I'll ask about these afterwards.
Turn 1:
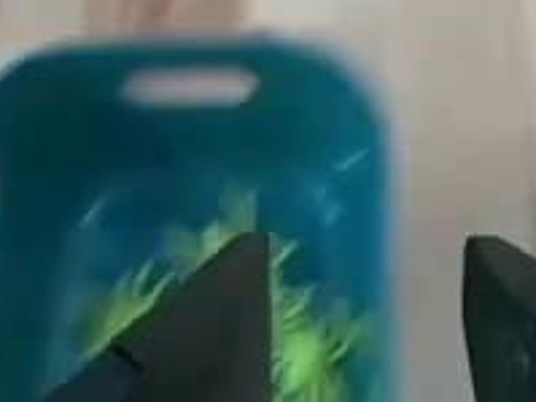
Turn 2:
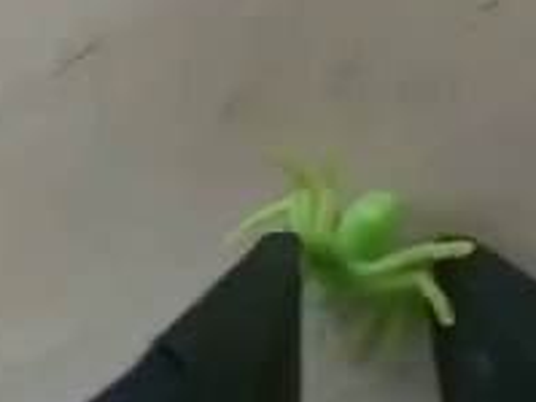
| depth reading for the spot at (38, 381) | 13cm |
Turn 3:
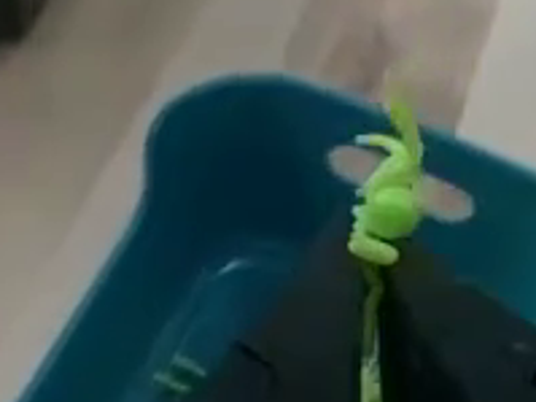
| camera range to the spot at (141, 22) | 27cm |
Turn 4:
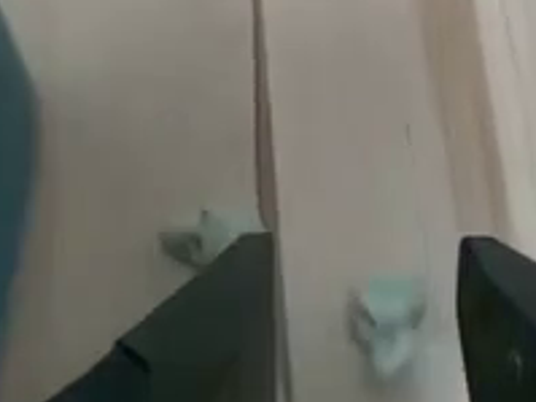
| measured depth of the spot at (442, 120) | 17cm |
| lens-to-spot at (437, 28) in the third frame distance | 27cm |
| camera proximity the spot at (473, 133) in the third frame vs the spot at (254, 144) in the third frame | The spot at (254, 144) in the third frame |
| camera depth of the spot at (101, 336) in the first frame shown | 24cm |
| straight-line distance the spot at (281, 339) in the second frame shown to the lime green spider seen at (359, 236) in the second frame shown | 3cm |
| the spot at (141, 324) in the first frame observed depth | 8cm |
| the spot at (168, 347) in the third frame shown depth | 21cm |
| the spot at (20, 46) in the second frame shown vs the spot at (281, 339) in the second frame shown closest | The spot at (281, 339) in the second frame shown |
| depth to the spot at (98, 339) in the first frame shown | 24cm |
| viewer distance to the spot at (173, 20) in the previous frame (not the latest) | 27cm |
